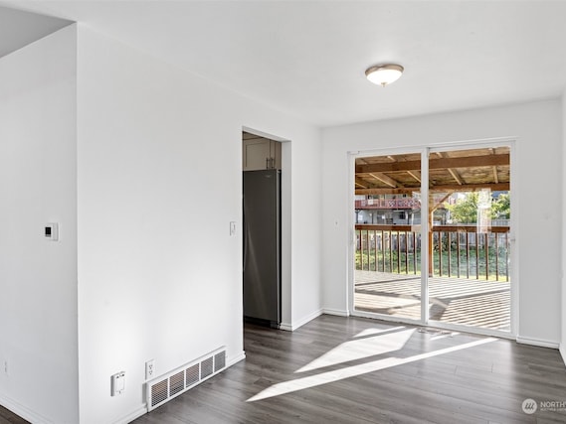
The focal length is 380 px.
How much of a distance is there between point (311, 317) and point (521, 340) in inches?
90.4

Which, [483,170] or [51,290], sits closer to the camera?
[51,290]

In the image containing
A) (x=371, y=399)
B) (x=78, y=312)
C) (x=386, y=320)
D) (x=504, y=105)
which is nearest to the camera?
(x=78, y=312)

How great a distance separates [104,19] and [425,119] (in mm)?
3529

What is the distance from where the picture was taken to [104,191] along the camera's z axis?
2345 millimetres

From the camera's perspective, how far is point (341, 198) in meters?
5.03

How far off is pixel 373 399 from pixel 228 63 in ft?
8.98

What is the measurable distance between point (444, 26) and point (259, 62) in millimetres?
1264

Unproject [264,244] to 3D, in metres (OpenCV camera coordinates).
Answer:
(-0.23, 0.40, 4.58)

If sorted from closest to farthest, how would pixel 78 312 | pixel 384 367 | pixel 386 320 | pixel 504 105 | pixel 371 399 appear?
pixel 78 312
pixel 371 399
pixel 384 367
pixel 504 105
pixel 386 320

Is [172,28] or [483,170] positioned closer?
[172,28]

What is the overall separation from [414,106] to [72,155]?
3.32 metres

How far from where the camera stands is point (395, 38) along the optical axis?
2406mm

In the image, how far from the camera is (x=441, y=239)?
4549mm

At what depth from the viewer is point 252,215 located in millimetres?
4655

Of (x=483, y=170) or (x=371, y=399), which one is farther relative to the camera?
(x=483, y=170)

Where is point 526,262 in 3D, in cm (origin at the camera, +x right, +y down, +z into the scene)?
(252, 53, 392)

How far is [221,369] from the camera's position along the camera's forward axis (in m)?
3.25

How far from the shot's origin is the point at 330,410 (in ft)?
8.65

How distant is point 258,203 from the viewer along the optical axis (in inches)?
181

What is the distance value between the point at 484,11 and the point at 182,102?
2.09m

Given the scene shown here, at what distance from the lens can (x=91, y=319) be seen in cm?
226

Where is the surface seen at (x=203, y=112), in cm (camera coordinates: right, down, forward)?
(-67, -83, 312)
